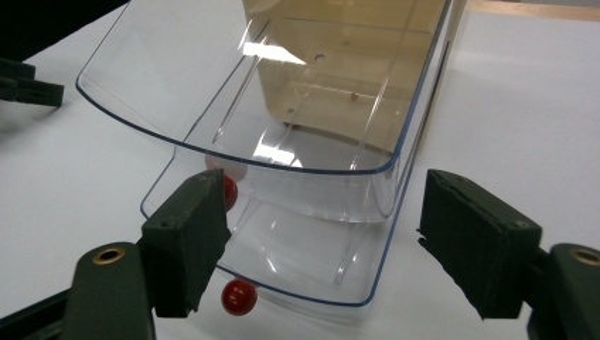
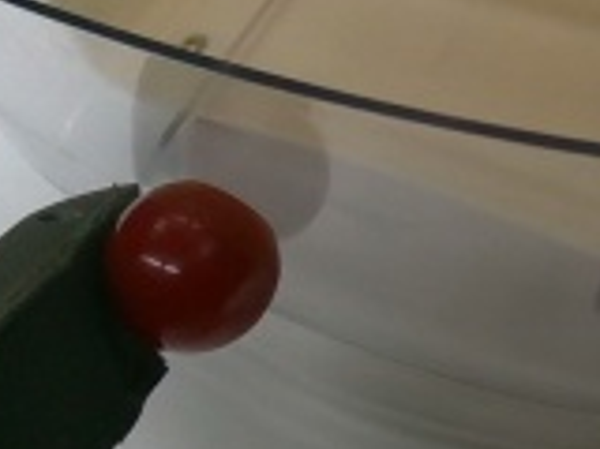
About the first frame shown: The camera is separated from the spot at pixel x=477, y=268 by 7.4 cm.
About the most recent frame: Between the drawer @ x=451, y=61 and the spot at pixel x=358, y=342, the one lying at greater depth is the drawer @ x=451, y=61.
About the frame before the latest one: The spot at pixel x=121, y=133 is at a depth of 29.8 cm.
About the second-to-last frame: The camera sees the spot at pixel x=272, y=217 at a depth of 21.7 cm.
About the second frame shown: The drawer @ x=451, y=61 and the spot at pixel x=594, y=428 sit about 7.5 cm from each other.
